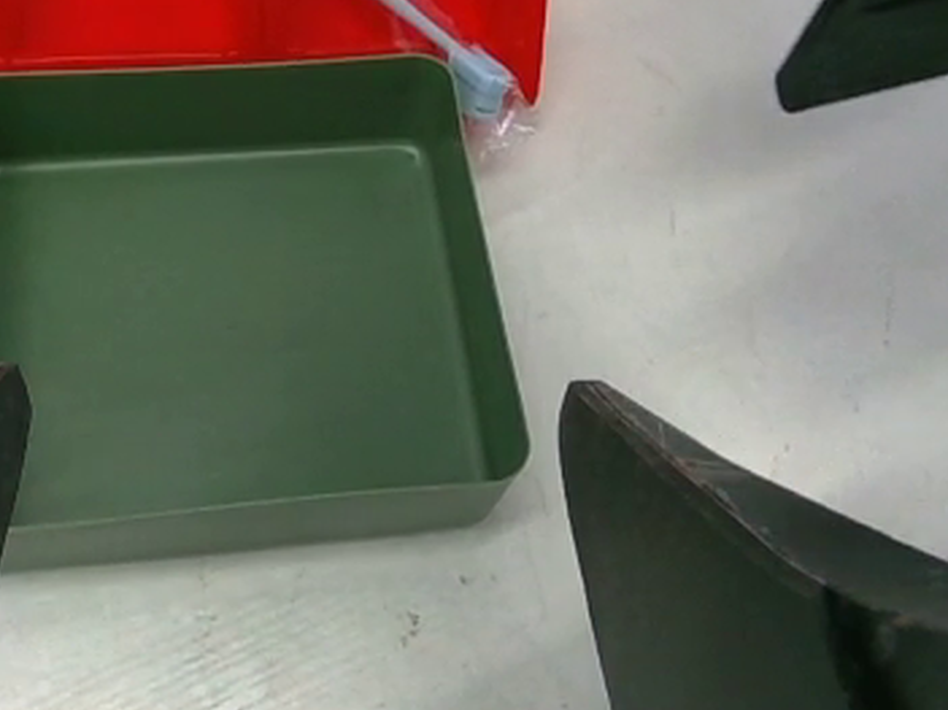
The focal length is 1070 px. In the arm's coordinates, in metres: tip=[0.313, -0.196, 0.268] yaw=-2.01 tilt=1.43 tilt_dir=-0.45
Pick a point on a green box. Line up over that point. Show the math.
Green box: at (230, 271)
Where the gripper would land: (266, 706)
Offset right in the image ≈ -0.023 m
Offset up in the image ≈ 0.171 m
Image right, in the arm's axes = (cos(yaw), sin(yaw)) = (cos(-2.01), sin(-2.01)) = (-0.425, -0.905)
Image up, in the arm's axes = (-sin(yaw), cos(yaw)) = (0.905, -0.425)
Move = offset right × image right + offset up × image up = -0.023 × (-0.425, -0.905) + 0.171 × (0.905, -0.425) = (0.165, -0.052) m
New position = tip + move = (0.313, -0.196) + (0.165, -0.052) = (0.478, -0.248) m
Distance to move = √(0.165² + (-0.052)²) = 0.173 m
Lined up before the move (within 0.02 m)? 0.173 ≥ 0.02, so no
